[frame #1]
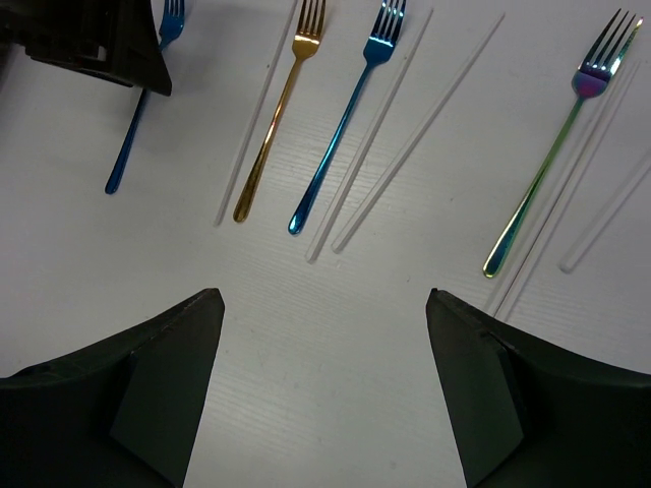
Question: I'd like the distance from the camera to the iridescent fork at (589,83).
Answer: 0.290 meters

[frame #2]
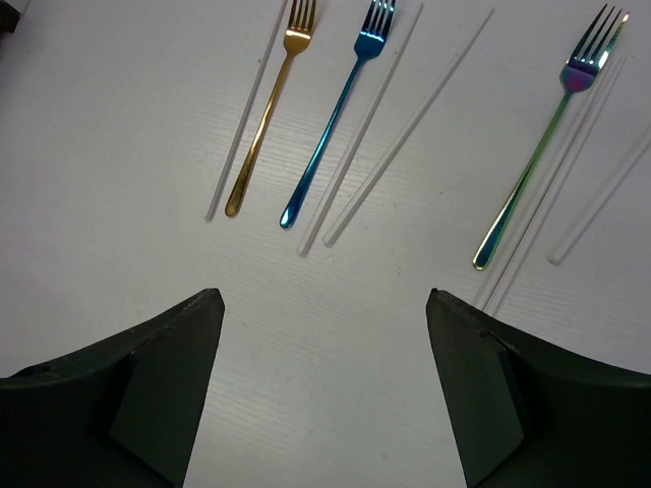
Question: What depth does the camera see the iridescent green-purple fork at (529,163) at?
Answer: 0.291 meters

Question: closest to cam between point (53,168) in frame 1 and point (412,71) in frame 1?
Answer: point (412,71) in frame 1

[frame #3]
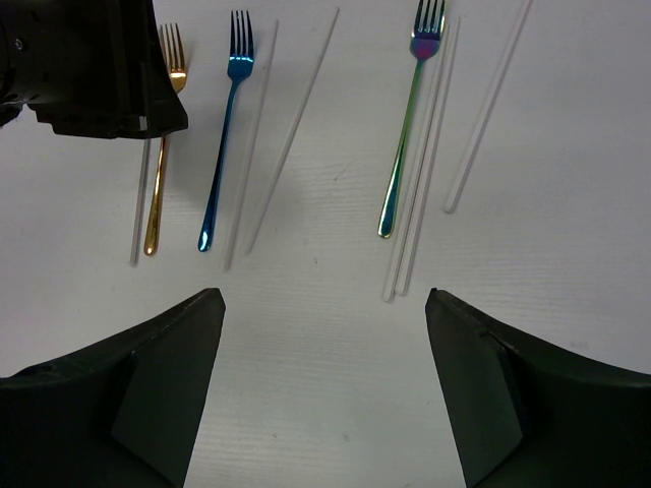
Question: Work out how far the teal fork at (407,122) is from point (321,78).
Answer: 0.084 meters

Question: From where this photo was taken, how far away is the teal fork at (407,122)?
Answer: 0.315 meters

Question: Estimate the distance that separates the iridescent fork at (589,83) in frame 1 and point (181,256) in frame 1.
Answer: 0.343 meters

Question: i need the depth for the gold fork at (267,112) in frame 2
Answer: 0.338 meters

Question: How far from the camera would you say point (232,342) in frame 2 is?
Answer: 0.315 meters

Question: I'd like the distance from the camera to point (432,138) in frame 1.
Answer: 0.310 meters

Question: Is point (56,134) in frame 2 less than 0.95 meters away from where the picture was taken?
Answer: yes

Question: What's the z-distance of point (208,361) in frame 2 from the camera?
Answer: 0.132 meters

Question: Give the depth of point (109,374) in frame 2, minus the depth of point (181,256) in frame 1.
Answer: -0.264 meters

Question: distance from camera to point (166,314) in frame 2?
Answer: 0.114 meters

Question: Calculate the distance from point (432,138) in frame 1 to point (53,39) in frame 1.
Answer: 0.278 meters

